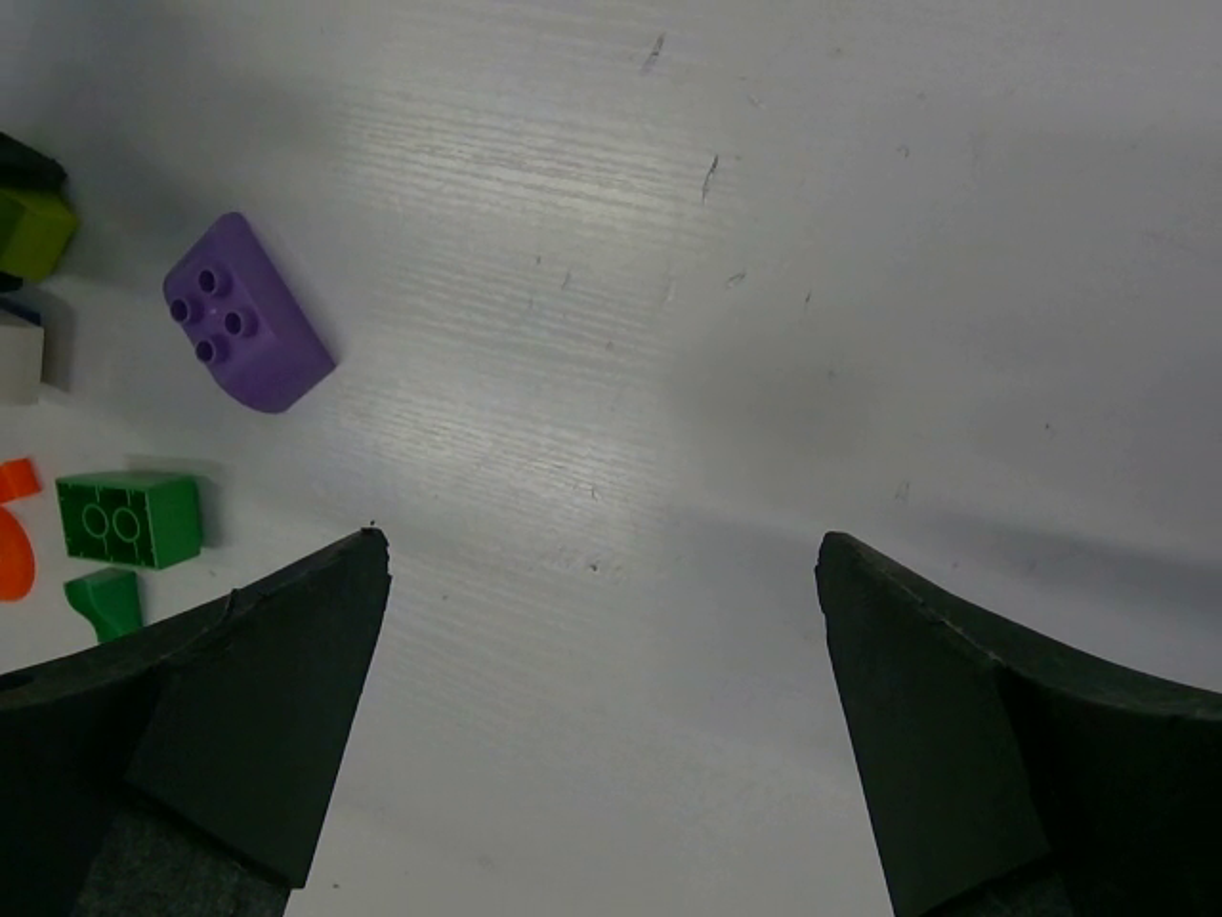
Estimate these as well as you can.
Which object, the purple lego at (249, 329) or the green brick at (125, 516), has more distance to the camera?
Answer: green brick
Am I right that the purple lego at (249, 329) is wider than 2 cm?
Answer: yes
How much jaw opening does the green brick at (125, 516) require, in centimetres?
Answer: 3.5
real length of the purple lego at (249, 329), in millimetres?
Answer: 59
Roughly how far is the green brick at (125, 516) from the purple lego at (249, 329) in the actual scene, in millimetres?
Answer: 100
